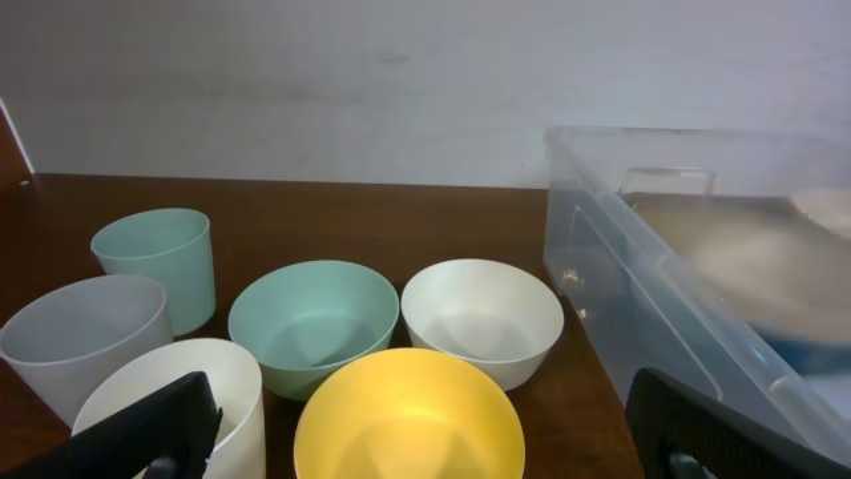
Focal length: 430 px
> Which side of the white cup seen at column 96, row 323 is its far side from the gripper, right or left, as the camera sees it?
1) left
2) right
1) left
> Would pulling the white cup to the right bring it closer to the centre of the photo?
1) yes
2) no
1) yes
